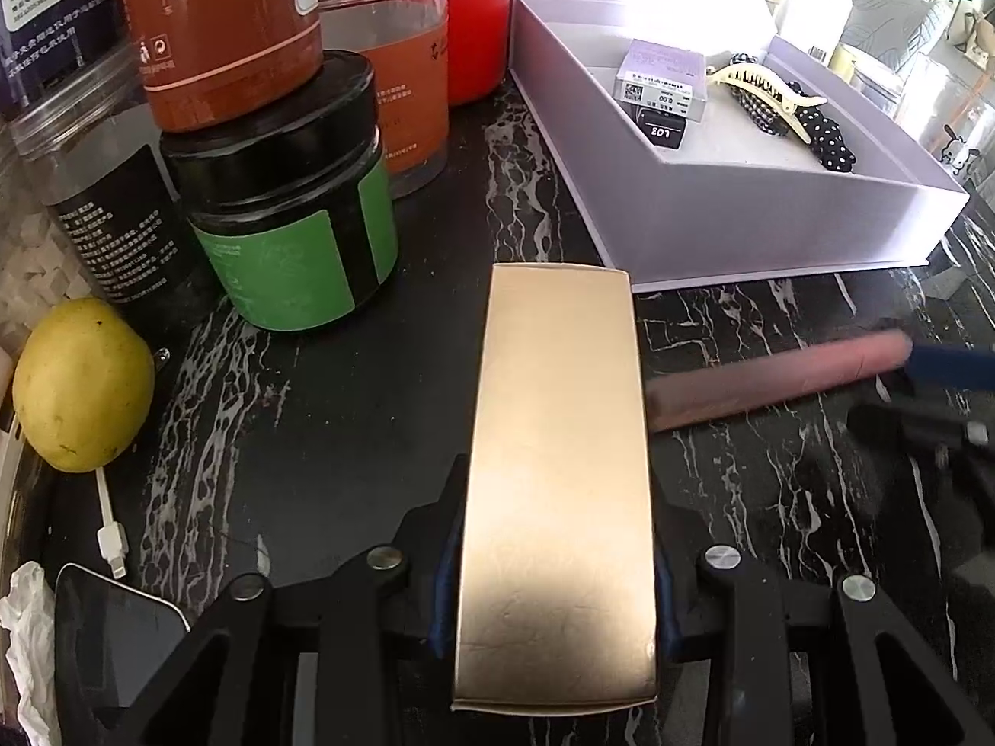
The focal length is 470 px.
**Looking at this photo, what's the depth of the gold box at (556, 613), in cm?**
7.0 centimeters or so.

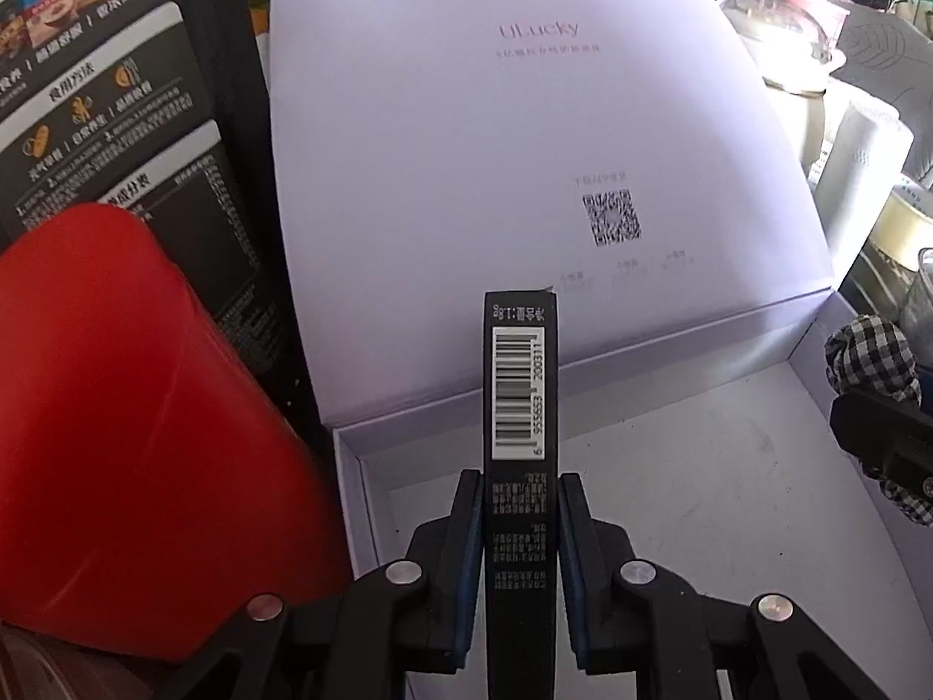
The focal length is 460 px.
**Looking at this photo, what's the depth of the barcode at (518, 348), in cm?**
11.2 centimeters or so.

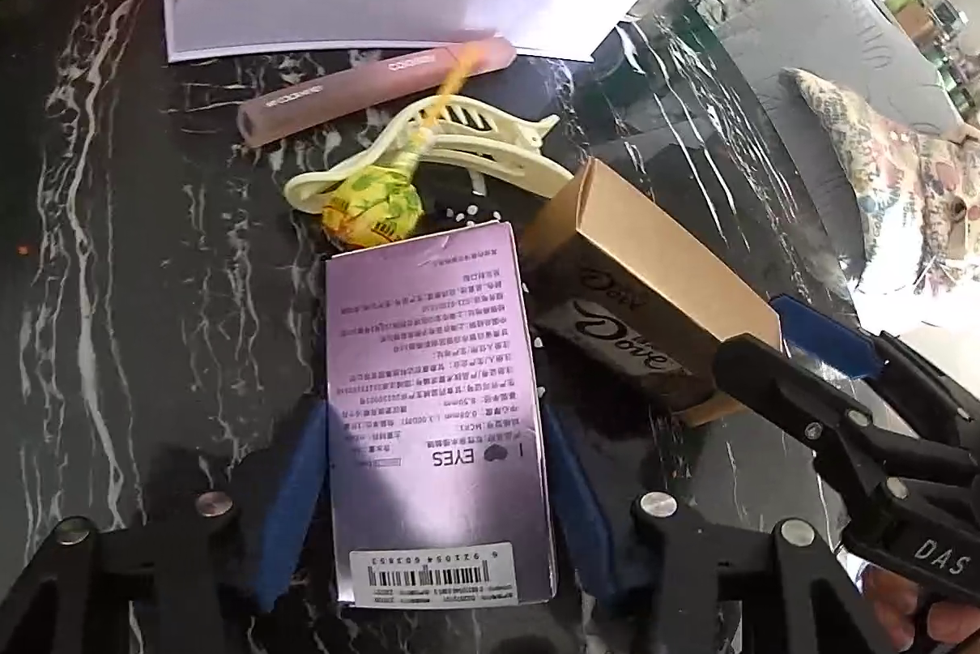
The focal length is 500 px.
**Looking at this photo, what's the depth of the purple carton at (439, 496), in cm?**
10.1 centimeters or so.

